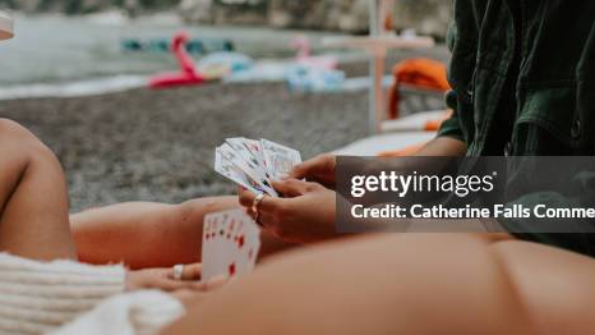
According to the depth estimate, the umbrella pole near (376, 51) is 3.50 m from the camera.
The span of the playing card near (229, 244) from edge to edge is 0.07 m.
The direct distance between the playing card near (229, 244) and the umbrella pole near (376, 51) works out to 2.43 m.
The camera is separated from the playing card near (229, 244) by 1.15 m.
